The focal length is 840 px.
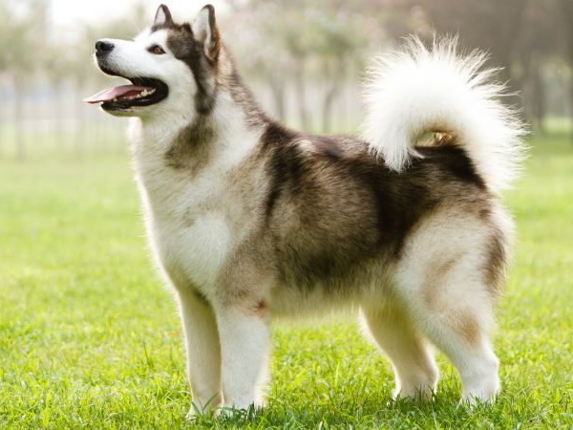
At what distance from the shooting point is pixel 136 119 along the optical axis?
386 cm

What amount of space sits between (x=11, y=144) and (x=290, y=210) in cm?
4204

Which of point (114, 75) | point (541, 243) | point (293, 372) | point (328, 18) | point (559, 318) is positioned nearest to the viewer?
point (114, 75)

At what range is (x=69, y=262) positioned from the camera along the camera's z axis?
8.99 metres

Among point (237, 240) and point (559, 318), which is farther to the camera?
point (559, 318)

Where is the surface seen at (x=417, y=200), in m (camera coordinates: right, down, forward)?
(0.61, -0.07, 3.86)

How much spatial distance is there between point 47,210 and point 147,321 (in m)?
7.95

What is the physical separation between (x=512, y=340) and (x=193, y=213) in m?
2.69

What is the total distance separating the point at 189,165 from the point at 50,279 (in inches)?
179

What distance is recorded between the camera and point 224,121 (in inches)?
149

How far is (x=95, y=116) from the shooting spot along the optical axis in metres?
53.2

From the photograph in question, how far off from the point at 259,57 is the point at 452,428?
29.2 m

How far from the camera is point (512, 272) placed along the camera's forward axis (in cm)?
814

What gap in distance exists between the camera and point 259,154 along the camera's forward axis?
12.6 feet

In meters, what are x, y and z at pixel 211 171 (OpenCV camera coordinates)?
(-0.34, -0.20, 3.78)

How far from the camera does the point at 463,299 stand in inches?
147

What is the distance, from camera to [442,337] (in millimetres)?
3788

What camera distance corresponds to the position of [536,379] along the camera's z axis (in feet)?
14.8

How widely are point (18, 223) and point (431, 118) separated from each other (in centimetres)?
921

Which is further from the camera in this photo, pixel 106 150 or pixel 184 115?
pixel 106 150

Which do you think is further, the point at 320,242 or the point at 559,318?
the point at 559,318

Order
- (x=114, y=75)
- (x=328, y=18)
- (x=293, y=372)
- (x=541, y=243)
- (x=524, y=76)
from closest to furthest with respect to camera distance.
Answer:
(x=114, y=75) → (x=293, y=372) → (x=541, y=243) → (x=328, y=18) → (x=524, y=76)

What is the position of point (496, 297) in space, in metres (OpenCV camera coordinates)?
(0.98, 0.38, 3.89)
